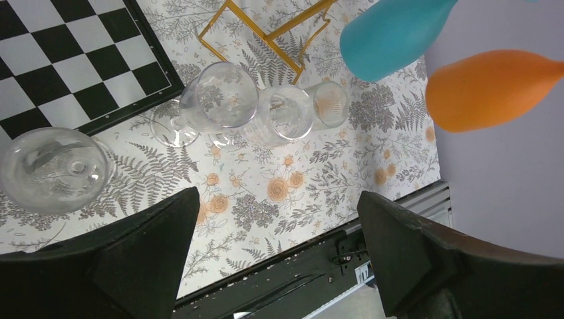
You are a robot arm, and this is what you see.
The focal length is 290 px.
The forward distance from the fingertips along the tool axis to the floral cloth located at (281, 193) is 198 mm.
The lateral move that lines the hand up with the black-and-white chessboard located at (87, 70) is 231 mm left.
The photo places the black-and-white chessboard at a depth of 336 mm.
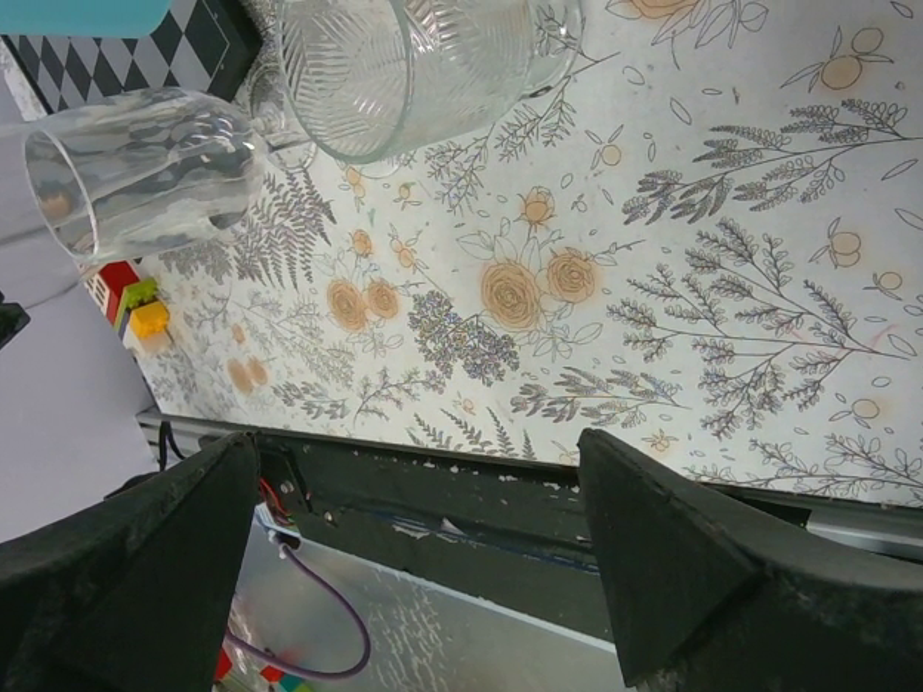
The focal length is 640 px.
The forward distance from the fingertips along the tool axis to the black-and-white chessboard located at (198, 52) is 342 mm.
The lateral move that lines the hand up with the black-and-white chessboard is 145 mm left.
The photo places the floral cloth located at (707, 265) at a depth of 275 mm.
